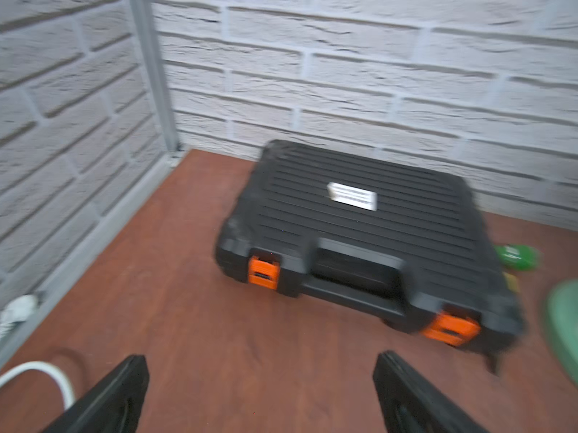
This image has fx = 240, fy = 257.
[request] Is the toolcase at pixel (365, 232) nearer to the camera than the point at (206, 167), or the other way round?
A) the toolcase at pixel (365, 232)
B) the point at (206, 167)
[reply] A
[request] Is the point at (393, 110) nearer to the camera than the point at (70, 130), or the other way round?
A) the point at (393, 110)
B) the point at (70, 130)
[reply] B
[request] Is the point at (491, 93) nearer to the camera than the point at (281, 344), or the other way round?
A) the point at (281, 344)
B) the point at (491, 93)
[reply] A
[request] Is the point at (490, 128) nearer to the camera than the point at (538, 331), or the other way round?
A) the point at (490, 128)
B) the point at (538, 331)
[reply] B
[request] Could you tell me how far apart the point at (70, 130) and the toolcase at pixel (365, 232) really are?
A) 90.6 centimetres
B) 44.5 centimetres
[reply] B
